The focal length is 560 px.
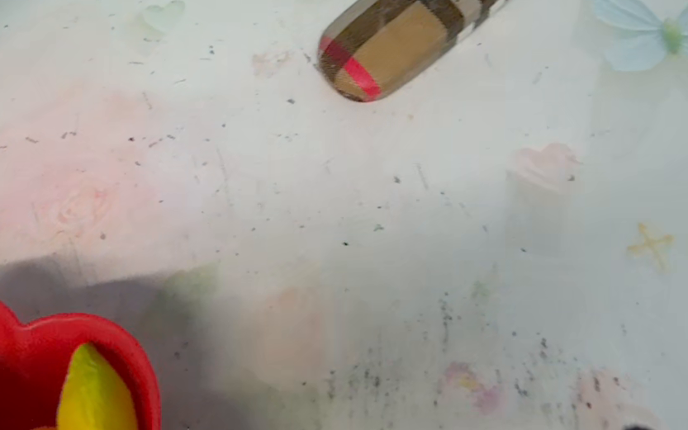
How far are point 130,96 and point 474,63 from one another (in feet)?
0.79

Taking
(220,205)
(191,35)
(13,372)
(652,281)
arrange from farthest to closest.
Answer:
(191,35)
(220,205)
(652,281)
(13,372)

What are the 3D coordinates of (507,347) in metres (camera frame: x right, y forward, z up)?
(0.081, 0.290, -0.060)

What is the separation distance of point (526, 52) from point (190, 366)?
0.929 ft

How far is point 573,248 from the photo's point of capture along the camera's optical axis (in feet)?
1.02

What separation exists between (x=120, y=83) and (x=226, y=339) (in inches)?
7.79

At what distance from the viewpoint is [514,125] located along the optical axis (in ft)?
1.15

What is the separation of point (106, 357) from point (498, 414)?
18.0 centimetres

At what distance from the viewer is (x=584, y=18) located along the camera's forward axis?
1.269 ft

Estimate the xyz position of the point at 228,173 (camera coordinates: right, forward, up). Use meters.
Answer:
(-0.072, 0.347, 0.025)

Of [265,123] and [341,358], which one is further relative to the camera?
[265,123]

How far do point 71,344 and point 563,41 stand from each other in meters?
0.34

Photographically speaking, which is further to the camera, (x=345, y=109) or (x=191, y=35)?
(x=191, y=35)

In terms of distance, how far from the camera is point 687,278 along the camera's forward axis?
0.30 metres

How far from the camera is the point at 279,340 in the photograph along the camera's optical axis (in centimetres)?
29.8

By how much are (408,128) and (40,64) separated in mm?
278

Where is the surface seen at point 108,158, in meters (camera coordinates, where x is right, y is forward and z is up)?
(-0.154, 0.358, 0.036)

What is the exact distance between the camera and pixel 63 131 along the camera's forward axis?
370 millimetres

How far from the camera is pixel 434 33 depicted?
1.157 feet

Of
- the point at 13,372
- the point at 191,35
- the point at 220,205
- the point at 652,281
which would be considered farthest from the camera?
the point at 191,35

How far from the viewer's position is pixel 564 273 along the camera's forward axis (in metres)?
0.31

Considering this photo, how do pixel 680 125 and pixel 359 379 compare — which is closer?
pixel 359 379

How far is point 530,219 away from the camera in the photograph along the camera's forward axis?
0.32 metres
